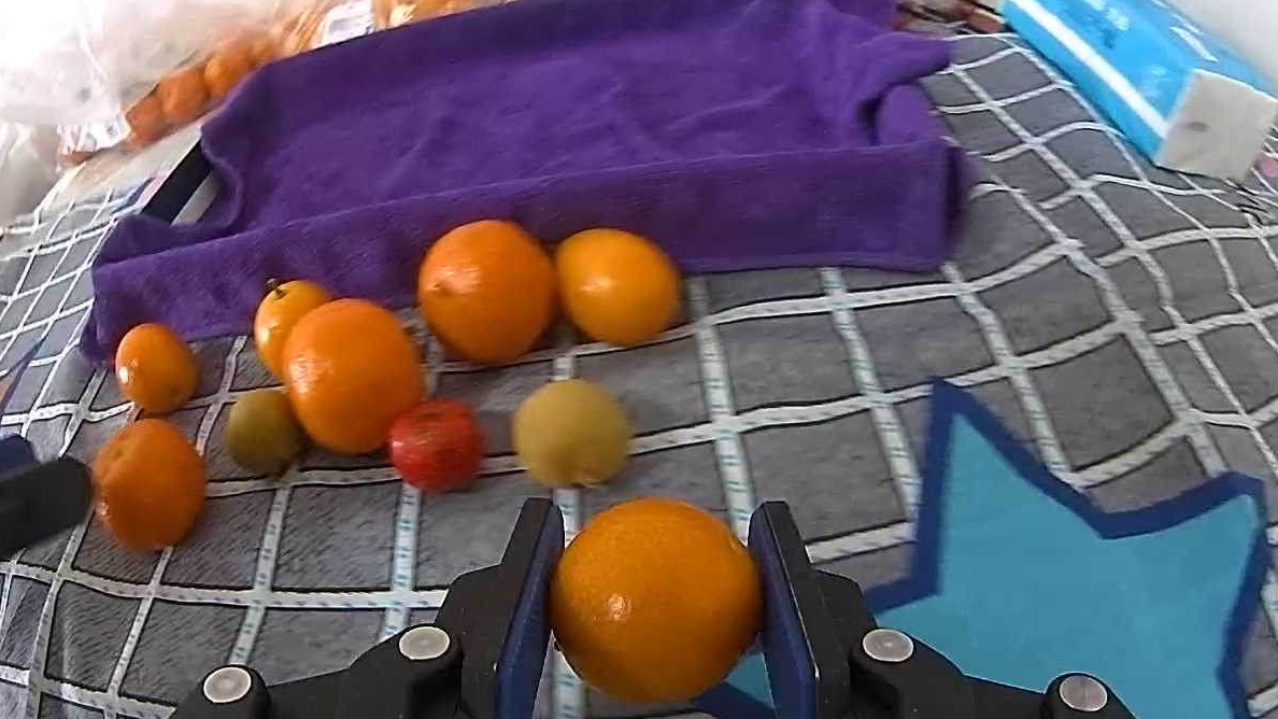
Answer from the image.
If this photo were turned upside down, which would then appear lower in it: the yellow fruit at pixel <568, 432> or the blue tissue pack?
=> the blue tissue pack
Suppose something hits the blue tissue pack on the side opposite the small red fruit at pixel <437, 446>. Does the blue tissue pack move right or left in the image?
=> left
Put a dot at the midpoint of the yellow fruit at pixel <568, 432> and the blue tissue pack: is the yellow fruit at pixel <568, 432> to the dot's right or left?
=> left
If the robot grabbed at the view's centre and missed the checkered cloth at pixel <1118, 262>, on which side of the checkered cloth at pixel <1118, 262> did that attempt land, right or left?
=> left
